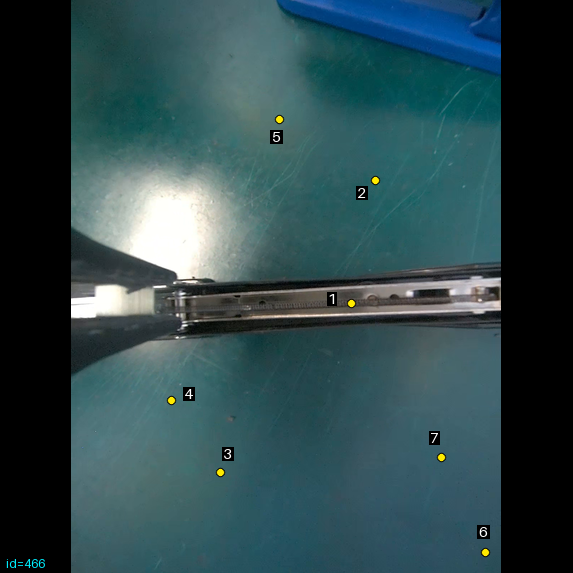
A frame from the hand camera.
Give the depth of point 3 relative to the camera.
Approximately 5.1 in
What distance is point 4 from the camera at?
Approximately 5.4 in
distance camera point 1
Approximately 4.1 in
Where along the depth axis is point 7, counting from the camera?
Approximately 4.5 in
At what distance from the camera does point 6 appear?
Approximately 4.2 in
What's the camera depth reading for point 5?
Approximately 5.4 in
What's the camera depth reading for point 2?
Approximately 5.0 in
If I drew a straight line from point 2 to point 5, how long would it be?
Approximately 2.4 in
